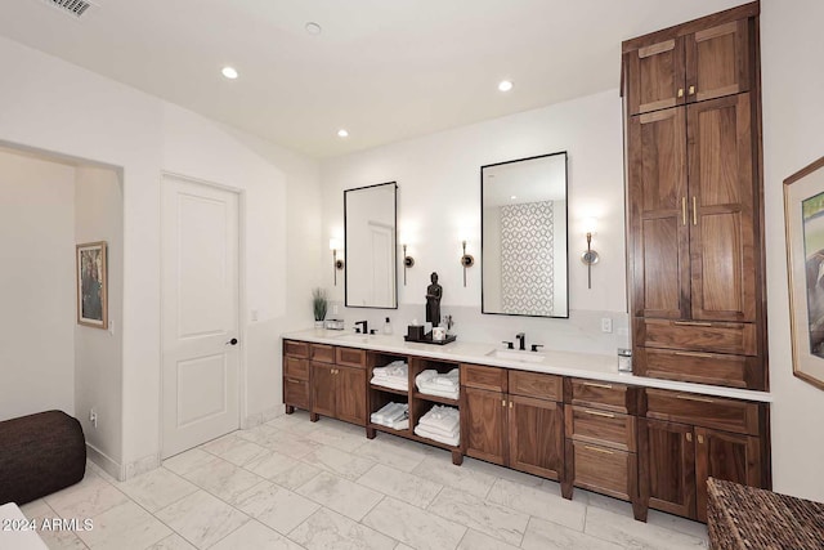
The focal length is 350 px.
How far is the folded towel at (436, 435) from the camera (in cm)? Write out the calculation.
Edges: (414, 433), (459, 438)
Actual span: about 39.0 cm
Span in the image = sqrt((459 - 414)^2 + (438 - 433)^2) = 45 px
Distance from the camera = focal length * actual span / span in the image = 350 * 39.0 / 45 = 303.3 cm
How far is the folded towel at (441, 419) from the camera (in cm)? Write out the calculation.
Edges: (419, 418), (459, 424)
Actual span: about 34.8 cm
Span in the image = sqrt((459 - 419)^2 + (424 - 418)^2) = 40 px
Distance from the camera = focal length * actual span / span in the image = 350 * 34.8 / 40 = 304.5 cm
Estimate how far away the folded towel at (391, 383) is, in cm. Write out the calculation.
Edges: (370, 383), (408, 384)
Actual span: about 36.1 cm
Span in the image = sqrt((408 - 370)^2 + (384 - 383)^2) = 38 px
Distance from the camera = focal length * actual span / span in the image = 350 * 36.1 / 38 = 332.5 cm
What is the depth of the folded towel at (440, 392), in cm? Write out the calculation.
Edges: (418, 392), (459, 393)
Actual span: about 35.6 cm
Span in the image = sqrt((459 - 418)^2 + (393 - 392)^2) = 41 px
Distance from the camera = focal length * actual span / span in the image = 350 * 35.6 / 41 = 303.9 cm
